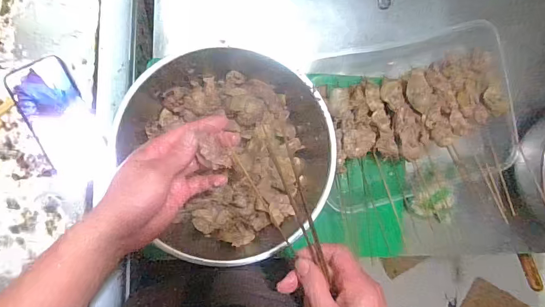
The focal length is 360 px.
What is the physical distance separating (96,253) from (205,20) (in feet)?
1.478

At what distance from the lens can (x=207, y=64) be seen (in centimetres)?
57.9

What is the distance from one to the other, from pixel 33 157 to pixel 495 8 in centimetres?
88.8

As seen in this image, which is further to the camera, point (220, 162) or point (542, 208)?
point (542, 208)

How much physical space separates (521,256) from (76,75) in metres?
1.141

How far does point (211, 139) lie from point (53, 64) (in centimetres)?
27.6

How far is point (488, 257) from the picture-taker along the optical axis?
1592 mm

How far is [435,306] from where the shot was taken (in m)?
1.589

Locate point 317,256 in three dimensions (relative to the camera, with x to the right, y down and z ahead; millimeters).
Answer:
(47, 107, 373)

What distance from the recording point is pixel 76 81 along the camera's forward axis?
0.506 m

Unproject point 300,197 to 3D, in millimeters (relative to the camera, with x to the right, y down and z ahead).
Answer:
(45, 71, 581)

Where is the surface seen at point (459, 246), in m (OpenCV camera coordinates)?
(0.815, 0.404, 1.563)

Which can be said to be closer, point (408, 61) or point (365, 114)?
point (365, 114)

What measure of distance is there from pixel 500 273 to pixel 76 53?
182.1 cm

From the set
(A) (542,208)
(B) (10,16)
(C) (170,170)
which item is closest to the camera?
(C) (170,170)

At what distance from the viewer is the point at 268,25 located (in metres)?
0.659

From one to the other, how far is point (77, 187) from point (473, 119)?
0.649 meters

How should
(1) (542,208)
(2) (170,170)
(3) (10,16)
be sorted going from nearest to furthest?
1. (2) (170,170)
2. (3) (10,16)
3. (1) (542,208)

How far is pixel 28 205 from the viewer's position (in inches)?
19.77

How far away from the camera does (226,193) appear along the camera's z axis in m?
0.550

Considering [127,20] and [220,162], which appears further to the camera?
[127,20]

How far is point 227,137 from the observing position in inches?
16.44

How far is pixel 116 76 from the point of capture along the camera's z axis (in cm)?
52.8
